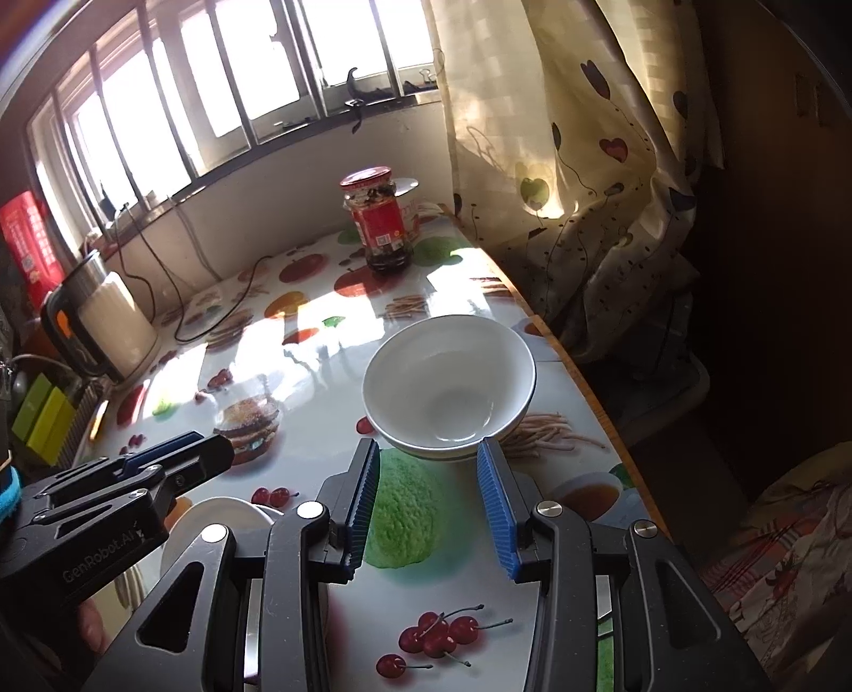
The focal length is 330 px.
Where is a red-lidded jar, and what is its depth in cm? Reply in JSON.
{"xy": [378, 221], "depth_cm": 37.2}
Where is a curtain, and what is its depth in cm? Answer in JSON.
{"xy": [559, 176], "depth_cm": 39.2}
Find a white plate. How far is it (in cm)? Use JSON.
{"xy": [201, 513], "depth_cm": 15.4}
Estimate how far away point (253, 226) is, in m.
0.545
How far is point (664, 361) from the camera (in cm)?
51.4
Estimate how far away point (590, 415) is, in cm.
22.4
